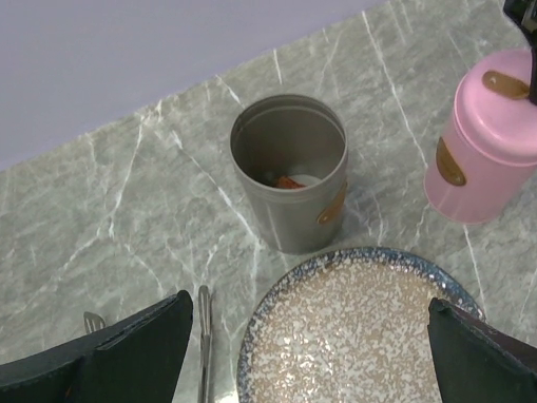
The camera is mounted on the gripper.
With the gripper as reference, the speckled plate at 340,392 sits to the right.
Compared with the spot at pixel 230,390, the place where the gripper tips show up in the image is higher.
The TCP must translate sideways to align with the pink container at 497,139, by 15.1 centimetres to the right.
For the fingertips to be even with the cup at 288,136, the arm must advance 28.9 centimetres.
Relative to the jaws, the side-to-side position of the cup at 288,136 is 3.7 centimetres to the left.
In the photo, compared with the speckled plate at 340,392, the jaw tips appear higher.
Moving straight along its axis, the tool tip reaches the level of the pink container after 22.3 centimetres.
